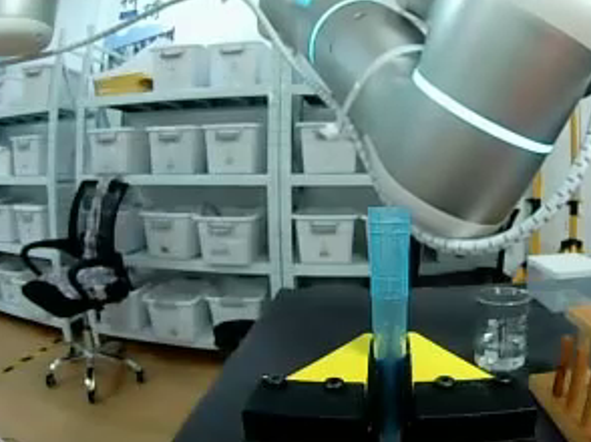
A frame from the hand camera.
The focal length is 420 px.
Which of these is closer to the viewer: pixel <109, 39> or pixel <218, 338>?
pixel <218, 338>

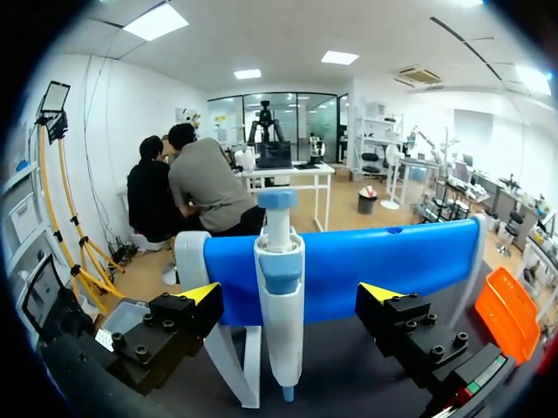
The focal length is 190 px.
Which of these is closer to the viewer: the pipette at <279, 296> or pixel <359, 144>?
pipette at <279, 296>

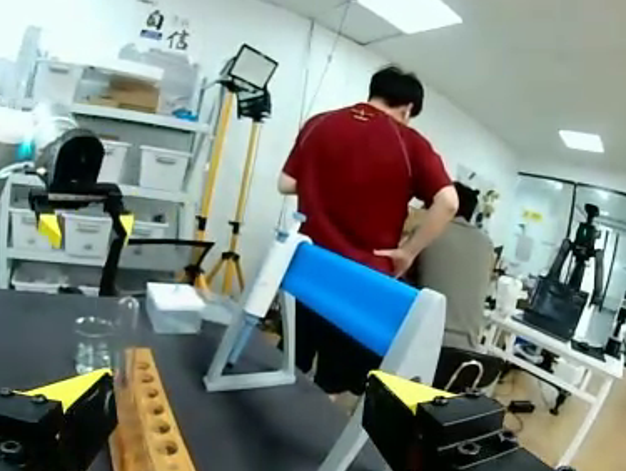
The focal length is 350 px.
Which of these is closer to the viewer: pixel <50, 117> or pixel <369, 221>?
pixel <50, 117>

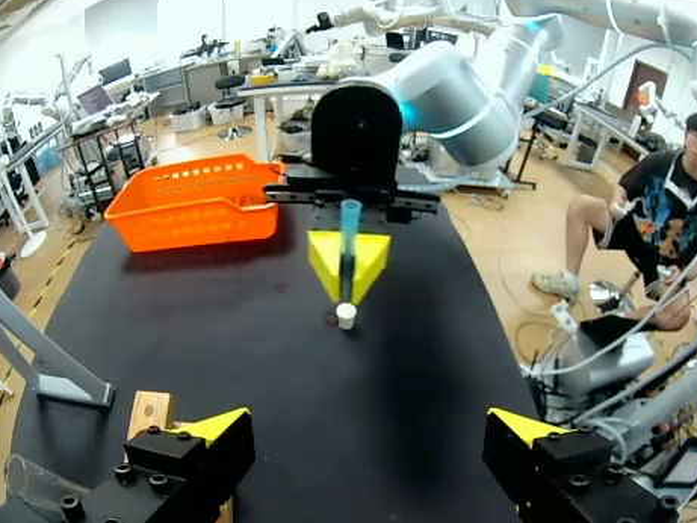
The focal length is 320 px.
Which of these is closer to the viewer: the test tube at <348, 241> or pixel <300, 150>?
test tube at <348, 241>

